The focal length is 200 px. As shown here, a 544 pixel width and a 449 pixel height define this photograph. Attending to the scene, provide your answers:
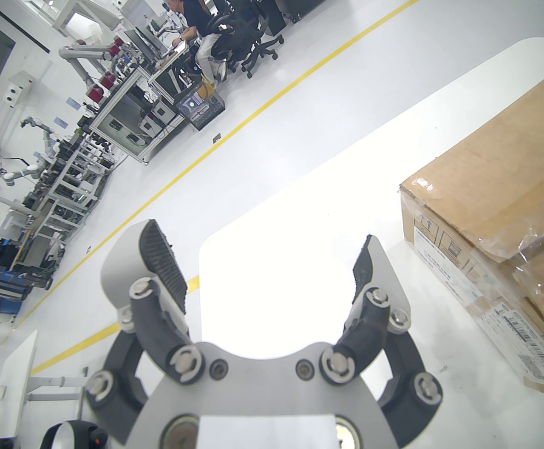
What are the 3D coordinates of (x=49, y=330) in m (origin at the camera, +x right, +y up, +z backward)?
(-3.183, -1.526, -2.733)

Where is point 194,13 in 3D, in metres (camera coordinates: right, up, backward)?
(-0.925, 2.796, -2.458)

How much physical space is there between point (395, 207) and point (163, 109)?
3294 millimetres

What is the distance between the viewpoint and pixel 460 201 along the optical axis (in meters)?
0.18

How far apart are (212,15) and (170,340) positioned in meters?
3.88

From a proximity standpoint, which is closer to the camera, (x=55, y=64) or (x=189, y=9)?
(x=189, y=9)

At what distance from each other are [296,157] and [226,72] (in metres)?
2.44

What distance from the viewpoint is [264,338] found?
39.9 centimetres

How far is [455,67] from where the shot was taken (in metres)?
1.08

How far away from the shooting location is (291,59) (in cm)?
216.0

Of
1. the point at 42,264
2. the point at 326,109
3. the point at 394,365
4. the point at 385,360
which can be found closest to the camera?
the point at 394,365

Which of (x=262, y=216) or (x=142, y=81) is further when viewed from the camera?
(x=142, y=81)

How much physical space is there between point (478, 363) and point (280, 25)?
3.82 meters

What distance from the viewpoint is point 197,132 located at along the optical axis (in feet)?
8.64

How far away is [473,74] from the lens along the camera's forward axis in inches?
14.87

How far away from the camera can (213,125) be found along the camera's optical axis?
8.099 feet

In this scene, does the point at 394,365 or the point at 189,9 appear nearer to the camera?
the point at 394,365

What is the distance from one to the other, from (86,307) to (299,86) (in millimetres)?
3384

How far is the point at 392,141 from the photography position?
1.387 ft

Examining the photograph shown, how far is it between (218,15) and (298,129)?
2146 millimetres

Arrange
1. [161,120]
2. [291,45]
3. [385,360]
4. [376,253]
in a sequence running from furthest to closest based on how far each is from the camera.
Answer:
1. [161,120]
2. [291,45]
3. [385,360]
4. [376,253]

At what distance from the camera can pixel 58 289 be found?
10.424 ft

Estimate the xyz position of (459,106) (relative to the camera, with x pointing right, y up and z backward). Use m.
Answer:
(0.388, 0.240, -0.372)
